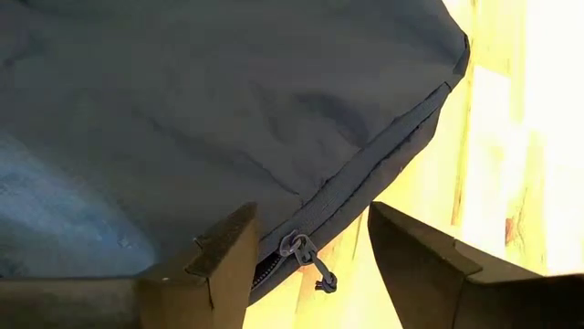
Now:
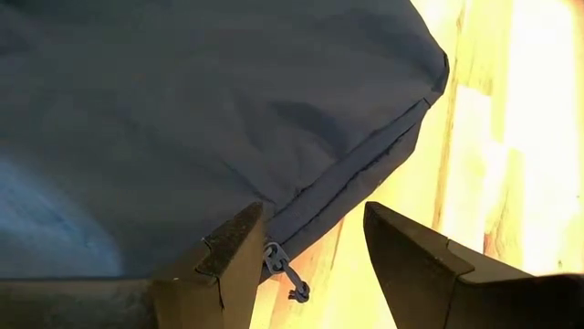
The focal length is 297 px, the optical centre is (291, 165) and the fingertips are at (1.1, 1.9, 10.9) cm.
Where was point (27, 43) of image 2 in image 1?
[40, 41]
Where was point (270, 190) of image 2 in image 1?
[295, 182]
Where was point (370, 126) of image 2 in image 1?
[391, 113]
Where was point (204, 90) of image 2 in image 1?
[224, 83]
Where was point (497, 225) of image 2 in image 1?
[519, 210]
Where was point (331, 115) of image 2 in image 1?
[352, 104]
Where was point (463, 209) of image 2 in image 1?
[483, 195]
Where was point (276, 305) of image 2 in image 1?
[300, 296]
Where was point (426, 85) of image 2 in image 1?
[447, 68]
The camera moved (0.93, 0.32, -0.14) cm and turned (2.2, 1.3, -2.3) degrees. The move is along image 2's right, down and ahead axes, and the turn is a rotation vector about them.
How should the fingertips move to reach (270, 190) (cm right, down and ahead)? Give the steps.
Match in image 1: (295, 182)
Lens distortion: small
Corrected for the turn = (295, 182) rotated by (-2.2, -1.3, 2.3) degrees = (287, 193)
Disparity in x = 287 - 270 = 17 px
Pixels from centre = 287 - 291 = -4 px
Depth = (focal length * move right - pixels from centre * move ahead) / disparity = (297 * 0.93 - (-4) * (-0.14)) / 17 = (276.21 - 0.56) / 17 = 275.65 / 17 = 16.2 cm
Right of the camera = (x - centre x) * depth / focal length = (270 - 291) * 16.2 / 297 = -1.1 cm
Down from the camera = (y - centre y) * depth / focal length = (190 - 165) * 16.2 / 297 = 1.4 cm
Offset = (right, down, depth) - fingertips = (-1.1, 1.4, 16.2) - (1.1, 1.9, 10.9) = (-2.2, -0.5, 5.3) cm
Would the fingertips close on that exact spot? no
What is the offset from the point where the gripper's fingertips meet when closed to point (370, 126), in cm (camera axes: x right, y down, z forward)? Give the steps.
Match in image 1: (391, 113)
Lens distortion: small
Corrected for the turn = (391, 113) rotated by (-2.2, -1.3, 2.3) degrees = (385, 129)
Disparity in x = 385 - 370 = 15 px
Pixels from centre = 385 - 291 = 94 px
Depth = (focal length * move right - pixels from centre * move ahead) / disparity = (297 * 0.93 - 94 * (-0.14)) / 15 = (276.21 - (-13.16)) / 15 = 289.37 / 15 = 19.3 cm
Right of the camera = (x - centre x) * depth / focal length = (370 - 291) * 19.3 / 297 = 5.1 cm
Down from the camera = (y - centre y) * depth / focal length = (126 - 165) * 19.3 / 297 = -2.5 cm
Offset = (right, down, depth) - fingertips = (5.1, -2.5, 19.3) - (1.1, 1.9, 10.9) = (4.0, -4.4, 8.4) cm
Would the fingertips close on that exact spot? no
